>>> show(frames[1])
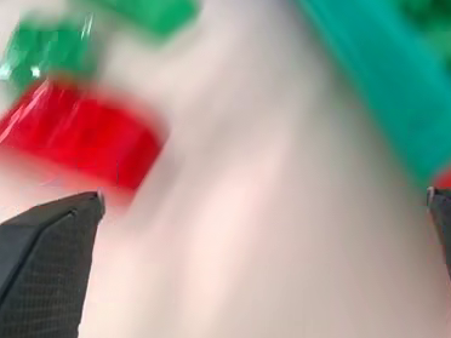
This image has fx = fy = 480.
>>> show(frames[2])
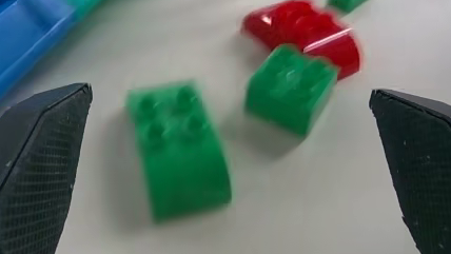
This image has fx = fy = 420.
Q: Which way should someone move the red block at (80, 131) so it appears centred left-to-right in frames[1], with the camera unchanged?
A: right
